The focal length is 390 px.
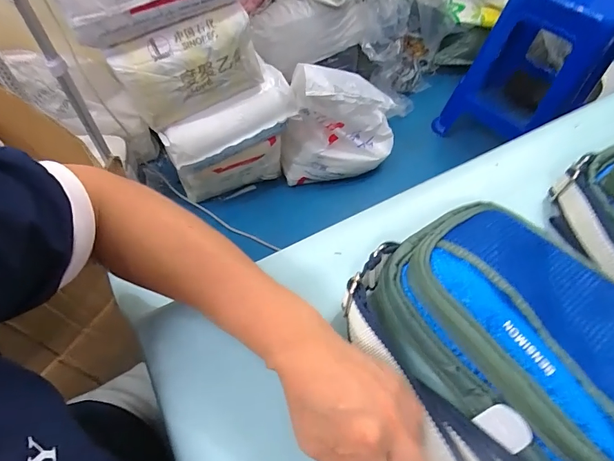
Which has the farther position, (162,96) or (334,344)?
(162,96)

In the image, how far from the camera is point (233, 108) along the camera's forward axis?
1029 millimetres

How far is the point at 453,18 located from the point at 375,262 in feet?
5.001

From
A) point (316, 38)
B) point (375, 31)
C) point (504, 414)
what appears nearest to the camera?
point (504, 414)

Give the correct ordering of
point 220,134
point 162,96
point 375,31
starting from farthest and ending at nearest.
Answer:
point 375,31
point 220,134
point 162,96

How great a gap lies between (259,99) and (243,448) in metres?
0.926

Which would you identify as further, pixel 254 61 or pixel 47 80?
pixel 47 80

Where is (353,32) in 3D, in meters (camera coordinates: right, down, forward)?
(0.147, -0.626, 1.238)

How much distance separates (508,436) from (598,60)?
3.922 feet

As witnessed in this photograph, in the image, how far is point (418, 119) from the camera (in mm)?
1513

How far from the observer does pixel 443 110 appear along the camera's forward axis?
1.482 m

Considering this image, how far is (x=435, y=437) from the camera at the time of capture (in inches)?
10.97

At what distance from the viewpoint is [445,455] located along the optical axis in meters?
0.273

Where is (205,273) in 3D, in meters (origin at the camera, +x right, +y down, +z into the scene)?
(-0.073, 0.031, 0.283)

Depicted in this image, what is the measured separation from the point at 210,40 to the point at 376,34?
64.9 cm

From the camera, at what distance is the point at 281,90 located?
1096 mm

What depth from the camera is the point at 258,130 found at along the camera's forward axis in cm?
107.9

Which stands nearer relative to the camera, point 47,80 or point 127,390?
point 127,390

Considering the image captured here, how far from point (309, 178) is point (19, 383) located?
1131 millimetres

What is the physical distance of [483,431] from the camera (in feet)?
0.912

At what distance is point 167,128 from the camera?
3.171ft

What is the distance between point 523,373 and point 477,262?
0.079 metres

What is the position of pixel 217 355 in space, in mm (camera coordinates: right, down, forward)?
(-74, 104, 324)
